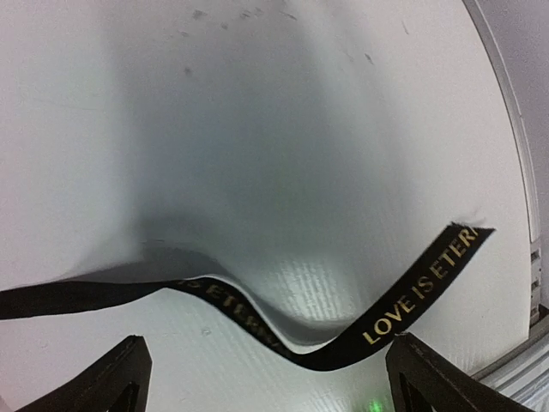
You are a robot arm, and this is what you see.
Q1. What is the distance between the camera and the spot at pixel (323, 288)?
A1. 15.9cm

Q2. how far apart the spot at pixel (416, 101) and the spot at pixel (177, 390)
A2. 24.2cm

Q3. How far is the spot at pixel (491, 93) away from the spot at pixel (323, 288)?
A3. 15.7cm

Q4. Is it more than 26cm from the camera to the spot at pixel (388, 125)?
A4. no

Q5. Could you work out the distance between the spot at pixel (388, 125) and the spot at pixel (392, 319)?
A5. 11.4cm

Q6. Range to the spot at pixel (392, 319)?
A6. 16.2cm

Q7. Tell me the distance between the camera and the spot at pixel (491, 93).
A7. 13.5cm

